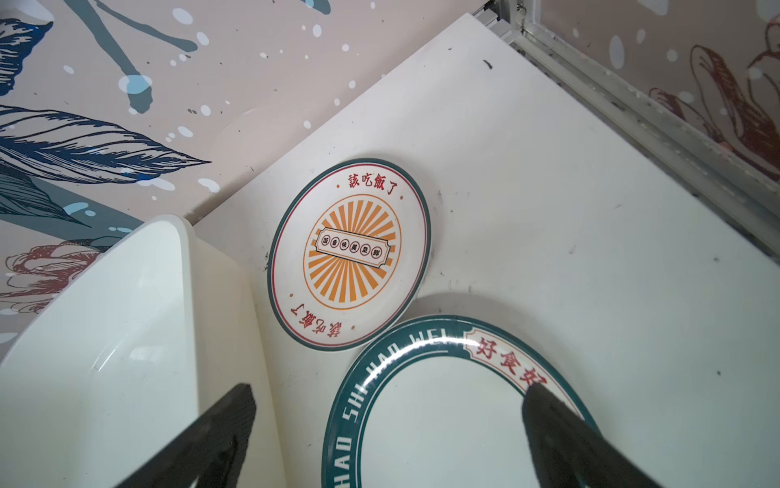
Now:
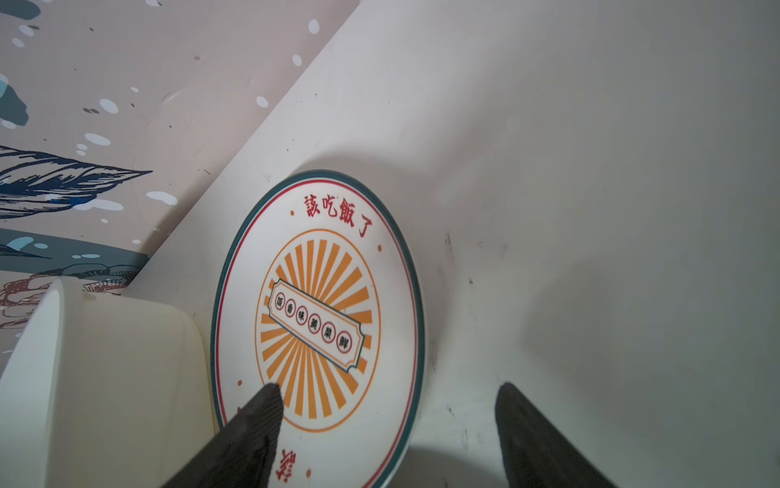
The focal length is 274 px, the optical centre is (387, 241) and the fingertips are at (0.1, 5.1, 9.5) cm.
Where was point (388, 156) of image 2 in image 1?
[404, 154]
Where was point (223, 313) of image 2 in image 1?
[277, 253]
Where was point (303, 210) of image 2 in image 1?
[347, 184]
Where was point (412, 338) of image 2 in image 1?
[423, 239]
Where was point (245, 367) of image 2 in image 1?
[295, 285]
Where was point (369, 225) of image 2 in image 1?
[395, 186]
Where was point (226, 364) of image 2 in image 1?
[280, 286]
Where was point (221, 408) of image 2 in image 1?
[279, 309]
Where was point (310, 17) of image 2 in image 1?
[351, 79]
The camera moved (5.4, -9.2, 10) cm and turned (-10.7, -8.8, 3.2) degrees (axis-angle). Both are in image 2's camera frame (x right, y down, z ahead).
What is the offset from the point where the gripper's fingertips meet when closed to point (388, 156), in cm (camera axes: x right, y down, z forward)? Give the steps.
In image 1: (404, 154)
Lens distortion: small, but non-square pixels can throw off triangulation
Depth ≈ 16.7 cm
Right of the camera ≈ 0.1 cm
Down from the camera ≈ -4.8 cm
From the fingertips = (right, down, depth) - fingertips = (0.1, -4.8, 16.7) - (0.1, 5.1, 9.5) = (0.0, -9.9, 7.2) cm
If I closed now, would that point be between the fingertips? no
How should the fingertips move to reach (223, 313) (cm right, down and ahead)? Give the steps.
In image 1: (277, 253)
Lens distortion: small
With the camera's turn undone = (277, 253) rotated by (10.7, 8.8, -3.2) degrees = (322, 207)
Disparity in y = 207 - 313 = -106 px
Pixels from centre = 207 - 241 = -34 px
Depth = (focal length * move down - pixels from centre * move ahead) / disparity = (274 * (-9.2) - (-34) * 10) / (-106) = (-2520.8 - (-340)) / (-106) = -2180.8 / (-106) = 20.6 cm
Right of the camera ≈ -12.4 cm
Down from the camera ≈ 5.1 cm
From the fingertips = (right, down, depth) - fingertips = (-12.4, 5.1, 20.6) - (0.1, 5.1, 9.5) = (-12.5, 0.0, 11.1) cm
If I closed now, would that point be between the fingertips? no
